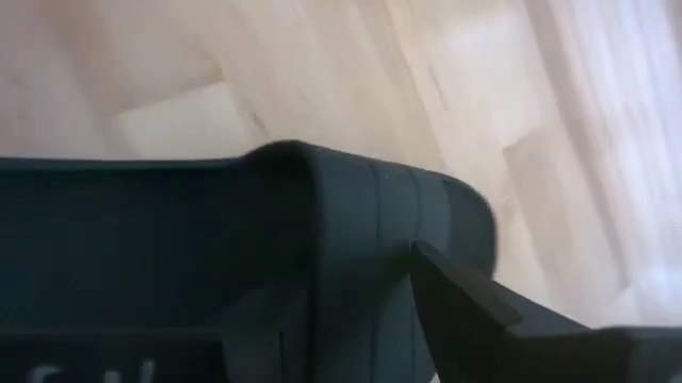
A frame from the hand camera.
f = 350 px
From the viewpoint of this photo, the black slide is 11 centimeters away.
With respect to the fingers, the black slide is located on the left.
